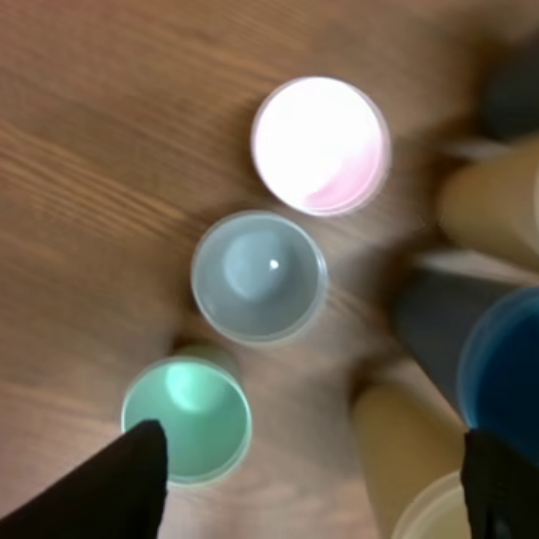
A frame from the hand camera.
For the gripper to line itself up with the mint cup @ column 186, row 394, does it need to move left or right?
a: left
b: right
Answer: a
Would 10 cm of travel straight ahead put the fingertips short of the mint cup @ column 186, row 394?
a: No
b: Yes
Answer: b
